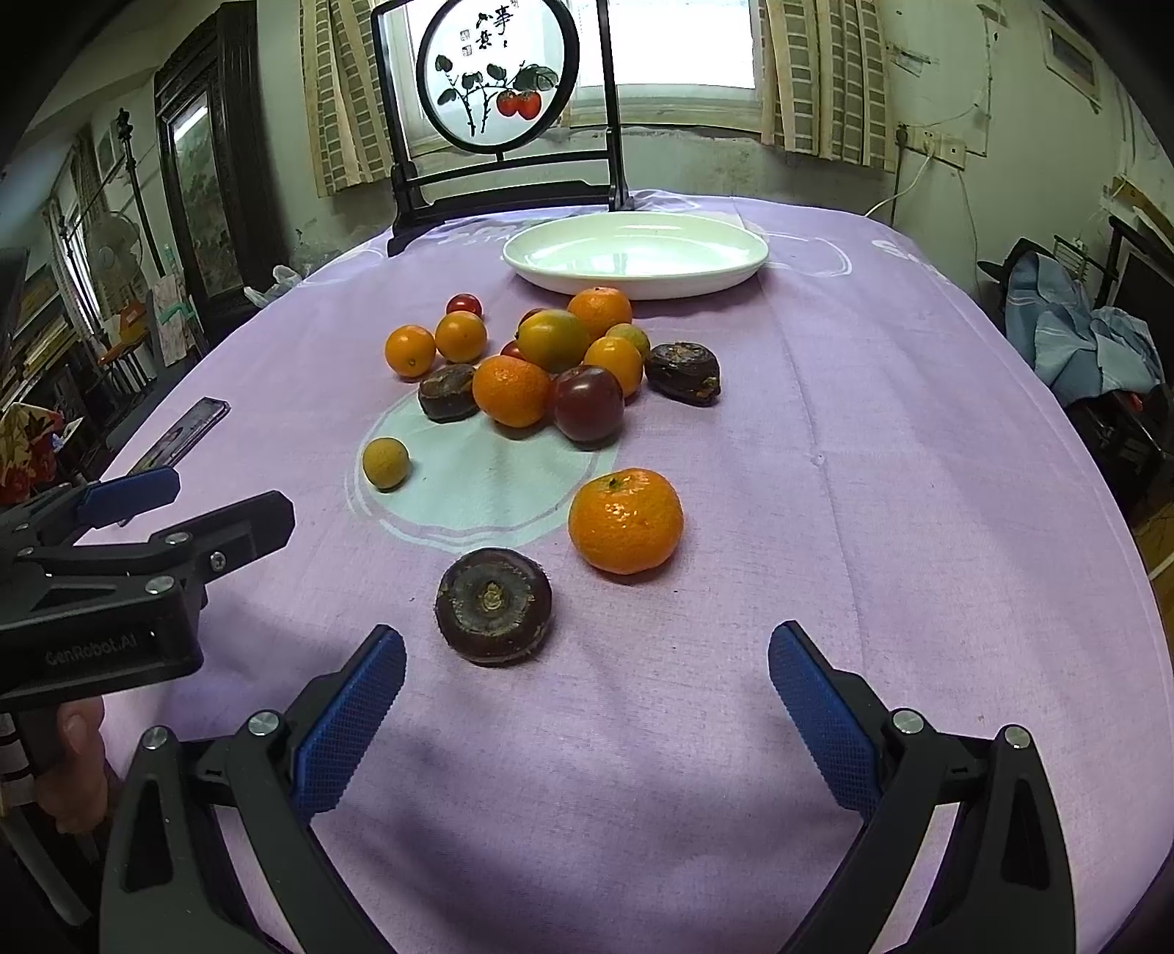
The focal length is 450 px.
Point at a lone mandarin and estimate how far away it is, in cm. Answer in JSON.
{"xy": [624, 520], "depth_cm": 16.1}
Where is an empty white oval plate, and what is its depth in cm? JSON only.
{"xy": [634, 254], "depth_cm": 42.6}
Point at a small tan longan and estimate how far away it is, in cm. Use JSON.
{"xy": [385, 462], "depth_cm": 21.2}
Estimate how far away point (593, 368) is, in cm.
21.8
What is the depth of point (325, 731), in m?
0.07
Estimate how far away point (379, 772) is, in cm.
12.7
